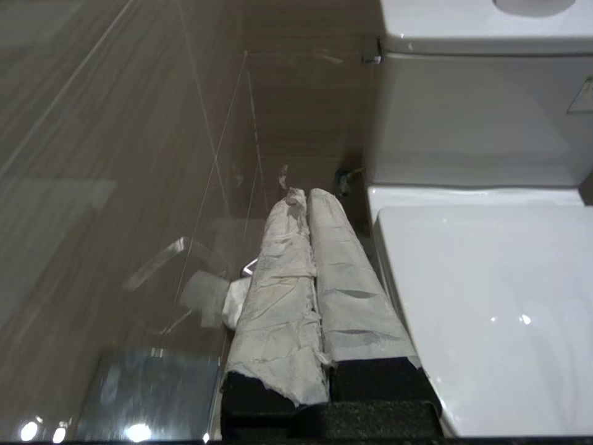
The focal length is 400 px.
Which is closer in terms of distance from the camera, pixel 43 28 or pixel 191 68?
pixel 43 28

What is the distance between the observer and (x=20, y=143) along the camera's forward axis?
0.740 ft

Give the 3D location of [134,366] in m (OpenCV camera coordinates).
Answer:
(-0.163, 0.145, 0.389)

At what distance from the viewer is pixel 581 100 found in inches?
25.16

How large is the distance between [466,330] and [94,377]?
0.503 meters

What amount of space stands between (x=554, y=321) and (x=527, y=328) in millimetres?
46

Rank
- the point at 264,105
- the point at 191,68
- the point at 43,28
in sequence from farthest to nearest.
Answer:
the point at 264,105 → the point at 191,68 → the point at 43,28

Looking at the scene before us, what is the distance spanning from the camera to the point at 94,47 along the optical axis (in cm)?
29.8

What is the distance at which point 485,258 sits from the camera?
2.250 ft

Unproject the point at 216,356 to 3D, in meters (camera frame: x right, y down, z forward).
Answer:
(-0.145, 0.244, 0.713)

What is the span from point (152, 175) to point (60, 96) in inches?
6.30

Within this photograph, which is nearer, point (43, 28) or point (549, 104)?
point (43, 28)

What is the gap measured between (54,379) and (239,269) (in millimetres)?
617

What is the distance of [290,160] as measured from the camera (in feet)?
3.665

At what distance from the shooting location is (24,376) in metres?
0.236

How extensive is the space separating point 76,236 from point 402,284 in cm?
51.1

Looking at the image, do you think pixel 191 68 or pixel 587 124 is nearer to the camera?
pixel 191 68

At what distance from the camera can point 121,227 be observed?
0.353 m

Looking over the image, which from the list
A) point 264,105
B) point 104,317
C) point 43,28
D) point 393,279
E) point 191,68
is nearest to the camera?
point 43,28

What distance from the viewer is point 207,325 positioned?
2.136 feet

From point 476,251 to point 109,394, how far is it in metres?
0.596

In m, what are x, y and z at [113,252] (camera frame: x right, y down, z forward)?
(-0.162, 0.026, 0.342)

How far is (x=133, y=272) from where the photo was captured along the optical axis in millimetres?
381
